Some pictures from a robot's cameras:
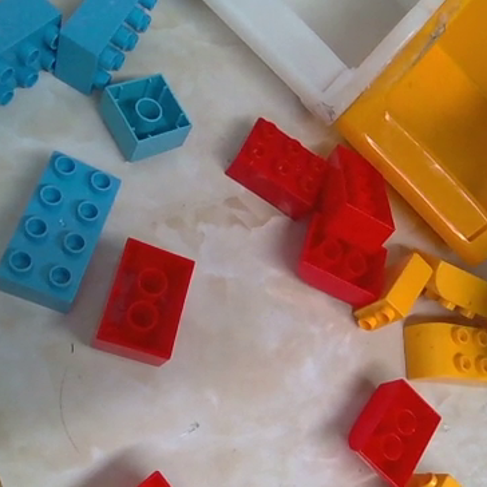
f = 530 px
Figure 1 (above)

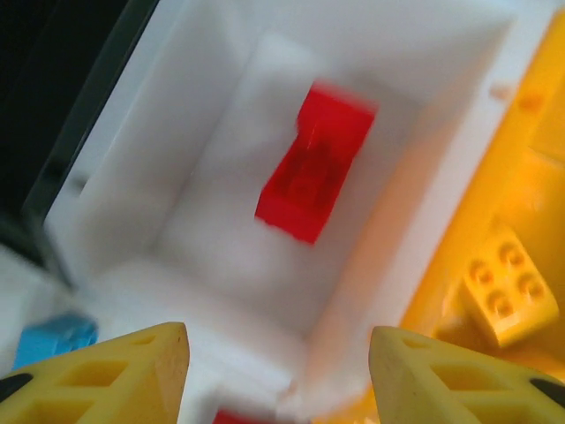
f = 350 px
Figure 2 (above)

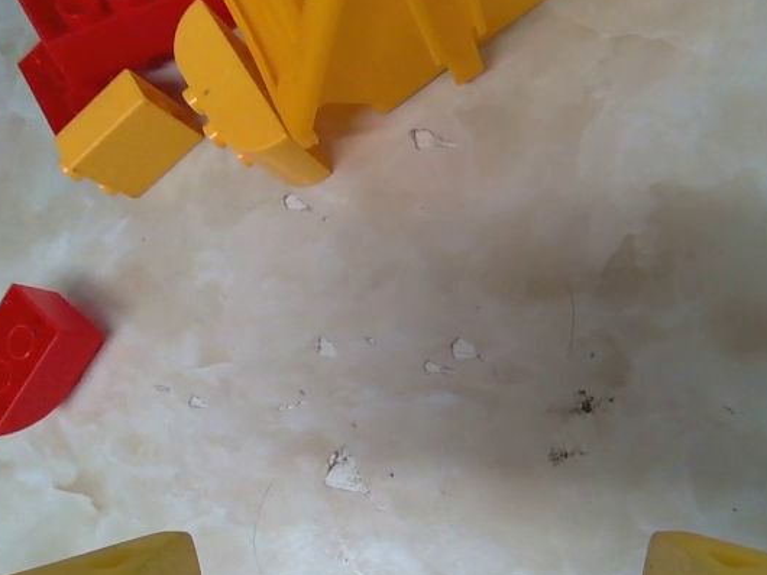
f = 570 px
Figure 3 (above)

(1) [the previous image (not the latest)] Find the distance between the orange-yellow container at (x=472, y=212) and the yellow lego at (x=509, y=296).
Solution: Best guess: 0.078 meters.
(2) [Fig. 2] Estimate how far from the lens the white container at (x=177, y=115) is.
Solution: I'd estimate 0.150 meters.
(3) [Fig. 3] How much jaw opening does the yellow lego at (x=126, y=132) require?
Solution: The yellow lego at (x=126, y=132): about 0.041 meters.
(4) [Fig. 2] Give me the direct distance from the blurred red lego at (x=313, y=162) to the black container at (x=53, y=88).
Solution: ~0.162 meters
